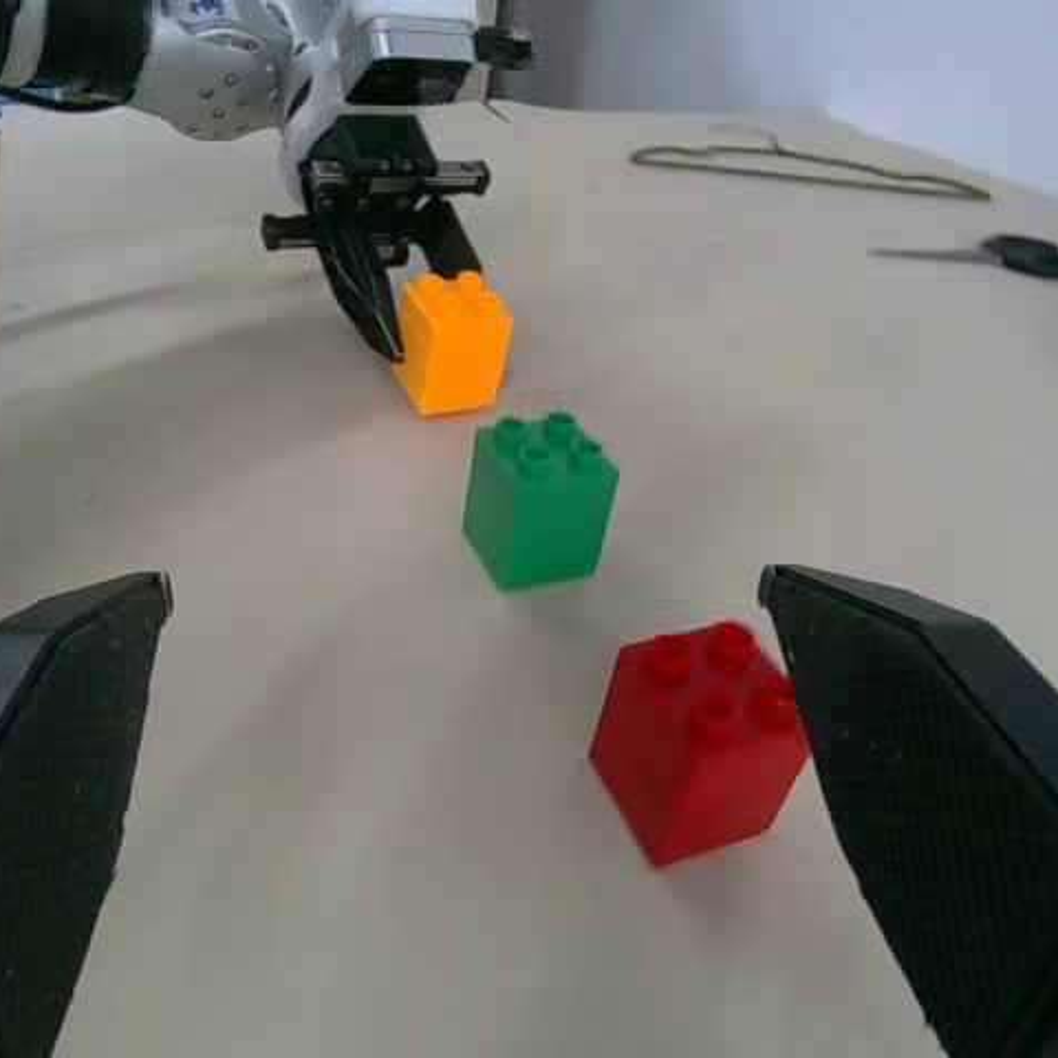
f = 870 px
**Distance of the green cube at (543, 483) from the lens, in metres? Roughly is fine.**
0.24 m

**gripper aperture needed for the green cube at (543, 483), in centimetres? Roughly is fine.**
4 cm

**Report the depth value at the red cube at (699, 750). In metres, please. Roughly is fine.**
0.17 m

